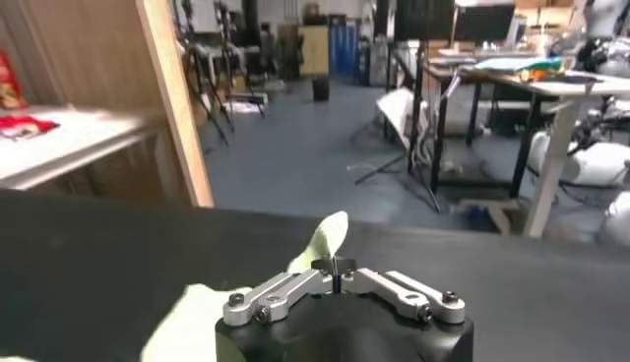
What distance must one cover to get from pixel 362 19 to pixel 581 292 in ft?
25.345

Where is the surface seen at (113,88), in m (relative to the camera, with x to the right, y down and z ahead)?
(-0.799, -0.385, 1.264)

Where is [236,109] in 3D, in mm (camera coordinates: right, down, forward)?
(-1131, -1077, 4570)

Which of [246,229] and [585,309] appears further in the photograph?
[246,229]

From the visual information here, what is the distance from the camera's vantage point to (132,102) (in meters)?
1.293

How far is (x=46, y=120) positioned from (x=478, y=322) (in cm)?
103.7

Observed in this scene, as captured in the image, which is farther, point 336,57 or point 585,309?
point 336,57

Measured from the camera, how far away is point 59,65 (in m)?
1.215

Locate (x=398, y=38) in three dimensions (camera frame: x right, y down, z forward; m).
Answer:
(0.462, -0.838, 1.838)

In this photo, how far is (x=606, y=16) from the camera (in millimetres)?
1812

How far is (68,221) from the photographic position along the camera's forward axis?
404 millimetres

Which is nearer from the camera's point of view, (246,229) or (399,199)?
(246,229)

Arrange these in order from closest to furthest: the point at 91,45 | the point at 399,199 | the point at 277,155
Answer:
the point at 91,45, the point at 399,199, the point at 277,155

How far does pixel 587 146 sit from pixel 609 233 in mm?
404

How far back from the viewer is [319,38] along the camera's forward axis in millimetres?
7108

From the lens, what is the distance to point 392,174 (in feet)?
8.008

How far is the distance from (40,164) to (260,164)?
209.3cm

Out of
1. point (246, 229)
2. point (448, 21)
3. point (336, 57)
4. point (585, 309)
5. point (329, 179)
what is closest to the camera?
point (585, 309)

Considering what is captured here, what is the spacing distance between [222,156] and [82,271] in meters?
2.743

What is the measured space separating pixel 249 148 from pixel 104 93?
1.893 meters

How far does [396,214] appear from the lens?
1.912 meters

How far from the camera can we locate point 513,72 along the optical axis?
1310mm

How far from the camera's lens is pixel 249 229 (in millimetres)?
369
